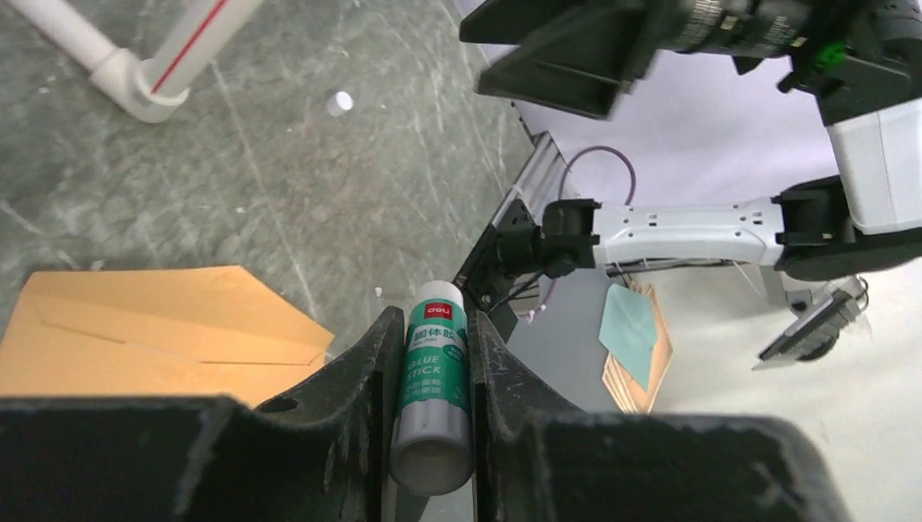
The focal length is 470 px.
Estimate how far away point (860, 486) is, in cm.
145.4
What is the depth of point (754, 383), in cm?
136.3
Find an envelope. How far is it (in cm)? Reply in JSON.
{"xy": [142, 327], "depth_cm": 33.2}
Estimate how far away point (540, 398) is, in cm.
7.6
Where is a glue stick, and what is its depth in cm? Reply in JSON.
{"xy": [433, 404], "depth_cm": 7.8}
